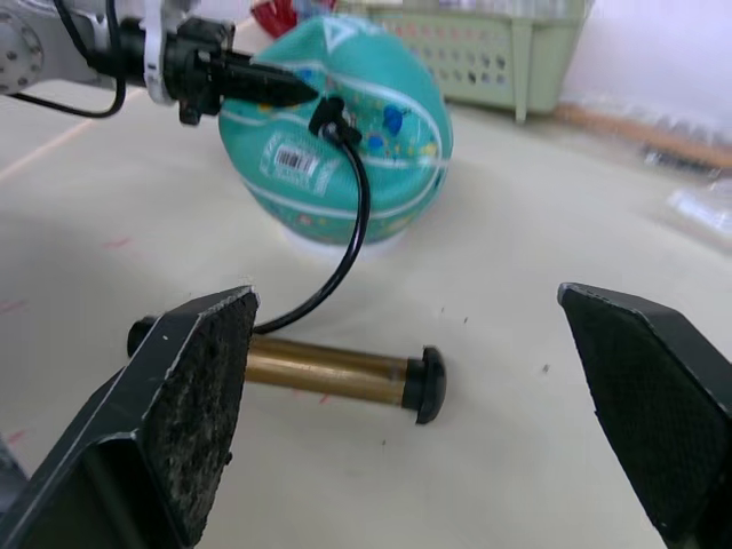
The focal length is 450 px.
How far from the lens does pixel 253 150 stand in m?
0.315

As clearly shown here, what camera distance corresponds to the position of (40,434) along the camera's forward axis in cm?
24.9

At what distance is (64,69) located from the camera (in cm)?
31.0

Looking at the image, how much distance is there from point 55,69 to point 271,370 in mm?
260

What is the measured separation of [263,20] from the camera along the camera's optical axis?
76.6 centimetres

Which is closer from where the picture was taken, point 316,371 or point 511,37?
point 316,371

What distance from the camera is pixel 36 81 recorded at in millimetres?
305

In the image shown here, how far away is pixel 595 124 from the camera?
0.541 meters

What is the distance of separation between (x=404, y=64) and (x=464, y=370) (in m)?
0.210

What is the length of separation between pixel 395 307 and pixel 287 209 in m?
0.106

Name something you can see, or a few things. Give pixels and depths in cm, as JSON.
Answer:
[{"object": "pump", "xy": [333, 371], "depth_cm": 25.9}]

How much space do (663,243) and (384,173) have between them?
28.2 cm

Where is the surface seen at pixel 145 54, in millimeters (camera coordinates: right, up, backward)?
(-149, 145, -300)

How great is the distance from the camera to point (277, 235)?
38.5 cm

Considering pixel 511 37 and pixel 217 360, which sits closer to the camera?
pixel 217 360

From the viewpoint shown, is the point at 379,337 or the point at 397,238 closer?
the point at 379,337

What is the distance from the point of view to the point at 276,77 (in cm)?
31.9

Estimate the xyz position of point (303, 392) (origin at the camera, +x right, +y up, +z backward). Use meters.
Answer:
(-0.039, -0.079, -0.280)
